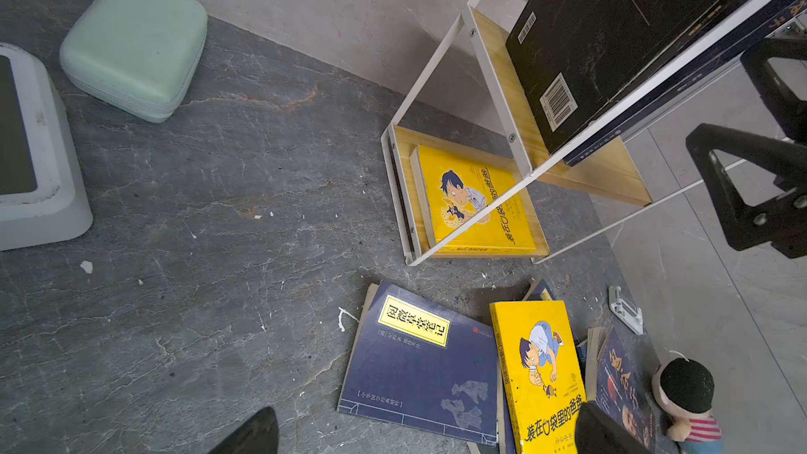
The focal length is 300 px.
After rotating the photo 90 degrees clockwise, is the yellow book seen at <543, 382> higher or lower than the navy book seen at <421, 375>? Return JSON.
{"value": "lower"}

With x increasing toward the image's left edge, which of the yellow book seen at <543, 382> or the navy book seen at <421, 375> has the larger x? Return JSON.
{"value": "the navy book"}

